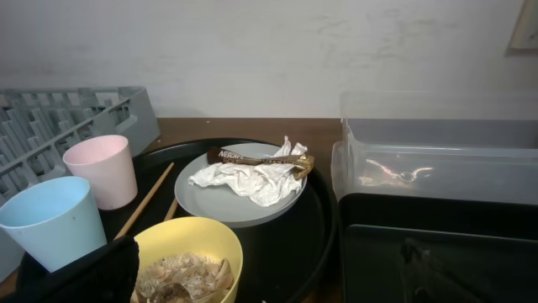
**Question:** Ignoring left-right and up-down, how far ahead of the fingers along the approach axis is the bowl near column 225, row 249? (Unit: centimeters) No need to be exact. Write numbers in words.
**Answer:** fourteen centimetres

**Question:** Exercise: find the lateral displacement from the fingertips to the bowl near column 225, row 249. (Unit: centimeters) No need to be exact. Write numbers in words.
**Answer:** left: four centimetres

